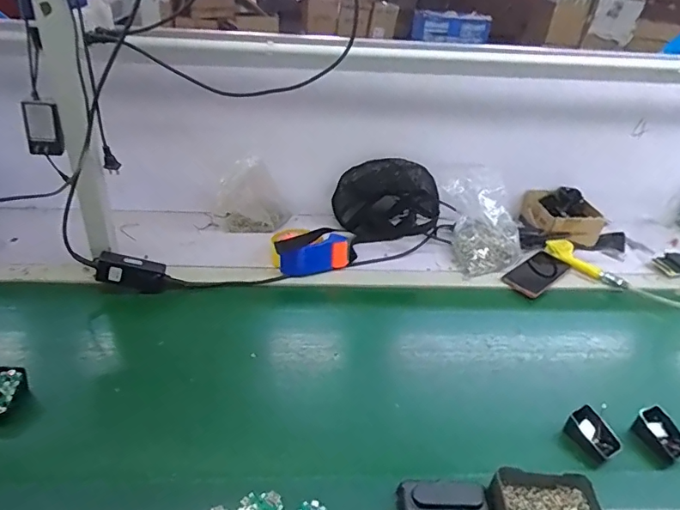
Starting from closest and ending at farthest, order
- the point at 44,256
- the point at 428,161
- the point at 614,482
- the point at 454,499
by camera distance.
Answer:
the point at 454,499, the point at 614,482, the point at 44,256, the point at 428,161

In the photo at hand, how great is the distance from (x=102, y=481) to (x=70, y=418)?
120 millimetres

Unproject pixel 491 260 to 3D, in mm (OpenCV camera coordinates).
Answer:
(319, 12, 1032)

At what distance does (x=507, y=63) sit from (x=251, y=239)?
0.76m

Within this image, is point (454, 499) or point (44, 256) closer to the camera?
point (454, 499)

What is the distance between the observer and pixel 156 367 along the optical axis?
0.73 meters

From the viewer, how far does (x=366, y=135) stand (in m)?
1.34

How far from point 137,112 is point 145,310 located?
0.43 metres

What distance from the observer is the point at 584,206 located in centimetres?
117.6

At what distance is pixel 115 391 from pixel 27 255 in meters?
0.52

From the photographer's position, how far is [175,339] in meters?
0.78

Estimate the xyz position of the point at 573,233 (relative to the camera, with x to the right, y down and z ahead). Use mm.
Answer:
(517, -47, 1093)

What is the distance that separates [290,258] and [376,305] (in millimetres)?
188

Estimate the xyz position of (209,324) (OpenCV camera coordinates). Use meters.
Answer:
(-0.226, 0.120, 0.821)

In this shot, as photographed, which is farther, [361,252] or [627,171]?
[627,171]

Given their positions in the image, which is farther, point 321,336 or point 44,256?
point 44,256

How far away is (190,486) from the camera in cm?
58.7

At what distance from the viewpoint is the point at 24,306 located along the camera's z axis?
32.38 inches

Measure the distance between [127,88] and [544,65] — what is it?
3.172 feet

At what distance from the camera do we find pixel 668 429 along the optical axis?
27.94 inches

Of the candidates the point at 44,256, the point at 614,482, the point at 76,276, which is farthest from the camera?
the point at 44,256

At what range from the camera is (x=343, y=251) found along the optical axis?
975 millimetres

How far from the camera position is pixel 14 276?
2.912 feet
